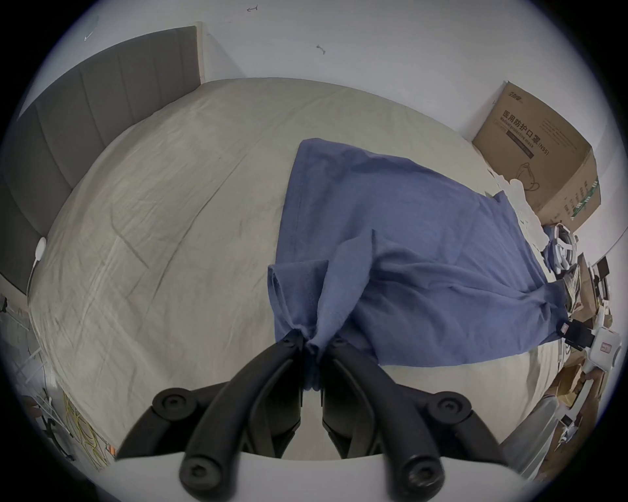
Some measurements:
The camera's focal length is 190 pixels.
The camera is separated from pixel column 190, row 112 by 33.7 cm.
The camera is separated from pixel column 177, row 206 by 18.8 cm.
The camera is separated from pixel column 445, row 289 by 17.7 cm.
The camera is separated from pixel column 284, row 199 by 21.3 cm.
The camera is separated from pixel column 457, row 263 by 20.0 cm.
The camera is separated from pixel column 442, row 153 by 39.1 cm.
